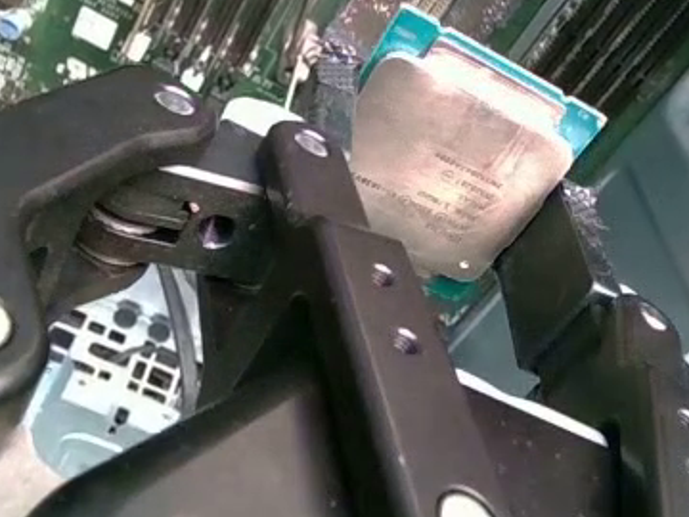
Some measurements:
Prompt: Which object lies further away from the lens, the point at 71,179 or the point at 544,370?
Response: The point at 544,370.

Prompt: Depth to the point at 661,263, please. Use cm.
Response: Around 23.3 centimeters.

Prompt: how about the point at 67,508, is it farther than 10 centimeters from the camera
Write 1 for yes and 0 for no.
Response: 0

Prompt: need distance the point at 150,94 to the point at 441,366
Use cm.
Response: Around 5.5 centimeters.

